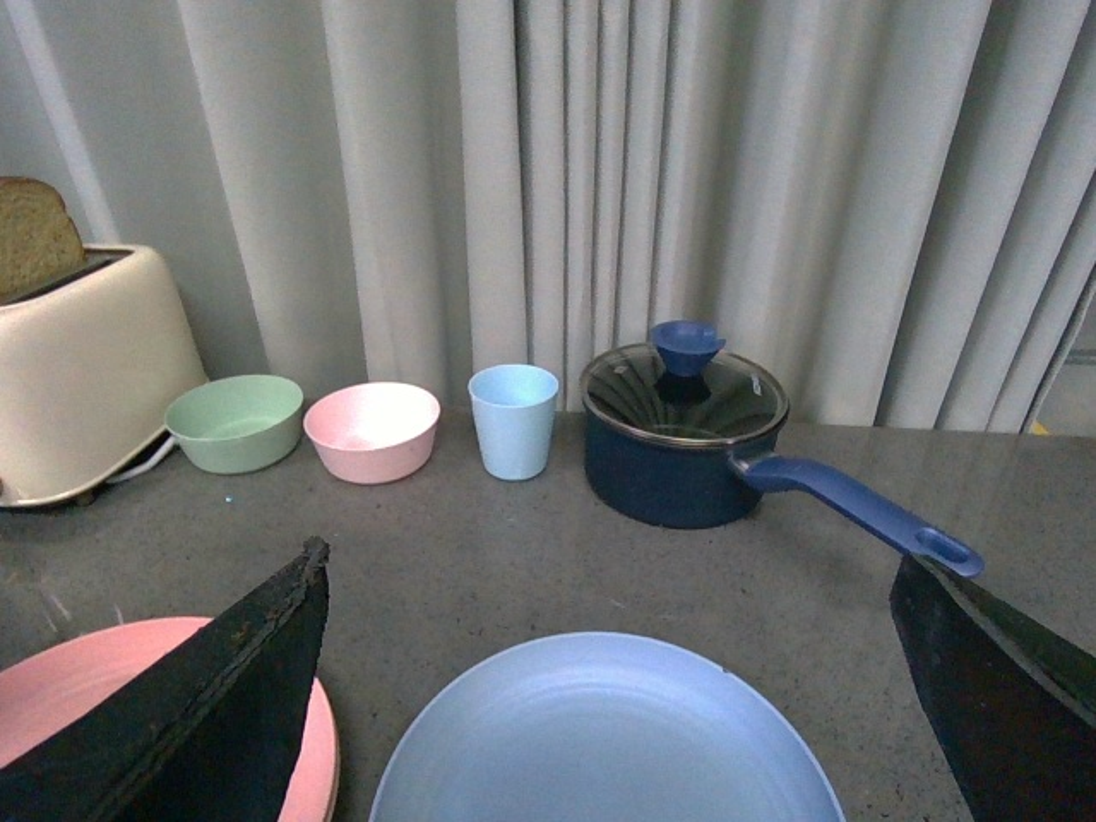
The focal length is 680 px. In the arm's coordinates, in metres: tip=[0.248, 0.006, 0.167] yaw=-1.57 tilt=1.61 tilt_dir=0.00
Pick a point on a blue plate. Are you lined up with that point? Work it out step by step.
Blue plate: pixel (608, 738)
Where the gripper would land, going straight down: below the picture
Gap right in the picture ≈ 0.018 m
Gap up in the picture ≈ 0.172 m
Picture right, in the arm's axes = (cos(yaw), sin(yaw)) = (cos(-1.57), sin(-1.57)) = (0.001, -1.000)
Picture up, in the arm's axes = (-sin(yaw), cos(yaw)) = (1.000, 0.001)
Move = gap right × picture right + gap up × picture up = 0.018 × (0.001, -1.000) + 0.172 × (1.000, 0.001) = (0.172, -0.018) m
Target = tip + move = (0.248, 0.006) + (0.172, -0.018) = (0.420, -0.012) m
Length of the move = √(0.172² + (-0.018)²) = 0.173 m
Lined up (within 0.02 m)? 0.173 ≥ 0.02, so no
